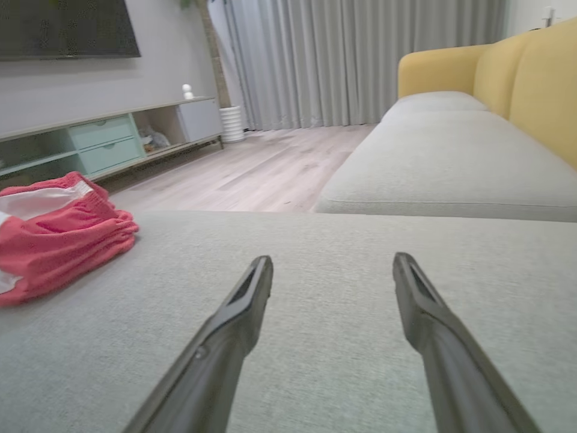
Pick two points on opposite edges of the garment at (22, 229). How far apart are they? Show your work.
Actual size ≈ 12.7 cm
Edges: (1, 191), (56, 290)
Apparent size = √((56 − 1)² + (290 − 191)²) = 113 px
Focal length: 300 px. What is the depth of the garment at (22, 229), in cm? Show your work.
Distance from the camera = focal length × actual size / apparent size = 300 × 12.7 / 113 = 33.7 cm
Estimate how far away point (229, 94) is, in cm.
345.1
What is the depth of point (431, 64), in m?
2.399
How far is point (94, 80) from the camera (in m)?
2.105
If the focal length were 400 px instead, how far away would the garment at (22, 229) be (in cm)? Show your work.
Distance from the camera = focal length × actual size / apparent size = 400 × 12.7 / 113 = 45.0 cm
